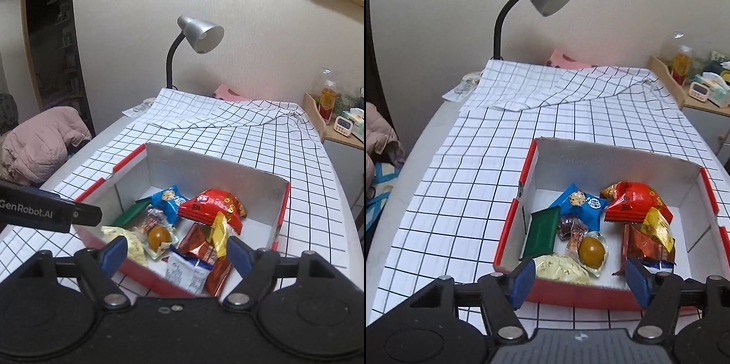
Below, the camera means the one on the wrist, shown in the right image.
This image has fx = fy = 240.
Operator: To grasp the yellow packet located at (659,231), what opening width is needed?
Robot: ~3.3 cm
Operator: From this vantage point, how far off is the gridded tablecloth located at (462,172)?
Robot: ~42.2 cm
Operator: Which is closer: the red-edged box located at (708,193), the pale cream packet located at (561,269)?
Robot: The pale cream packet
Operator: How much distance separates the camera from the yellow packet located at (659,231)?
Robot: ~32.0 cm
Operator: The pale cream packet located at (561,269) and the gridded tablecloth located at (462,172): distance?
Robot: ~28.8 cm
